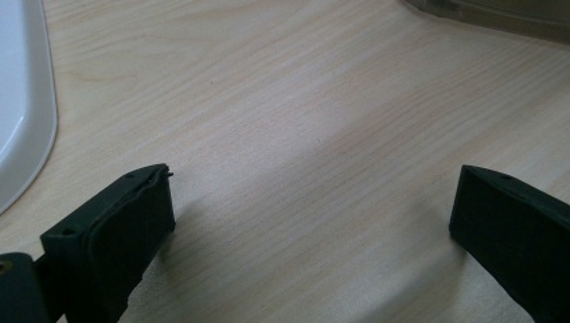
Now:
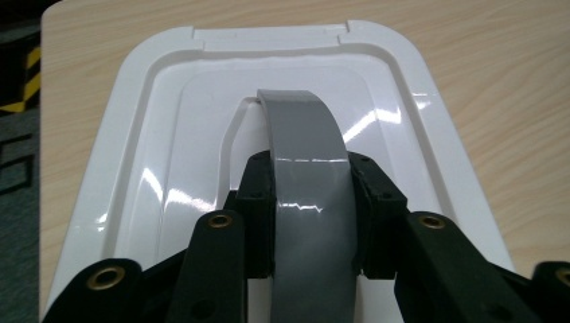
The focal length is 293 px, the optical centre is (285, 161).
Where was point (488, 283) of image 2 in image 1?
on the gripper
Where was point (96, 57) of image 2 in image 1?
out of view
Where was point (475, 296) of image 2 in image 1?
on the gripper
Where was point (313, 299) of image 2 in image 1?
out of view
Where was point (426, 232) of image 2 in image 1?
on the gripper
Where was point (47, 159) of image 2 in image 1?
out of view
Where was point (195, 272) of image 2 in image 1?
on the gripper
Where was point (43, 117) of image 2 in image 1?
out of view
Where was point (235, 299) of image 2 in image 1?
on the gripper
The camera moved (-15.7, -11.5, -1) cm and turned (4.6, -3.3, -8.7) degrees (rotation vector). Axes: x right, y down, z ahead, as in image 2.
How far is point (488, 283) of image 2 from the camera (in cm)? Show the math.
In image 1: it moves with the camera, so can't triangulate
Estimated depth ~ 5.3 cm
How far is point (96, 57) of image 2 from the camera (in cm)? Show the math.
In image 1: out of view, so can't triangulate
Estimated depth ~ 23.8 cm
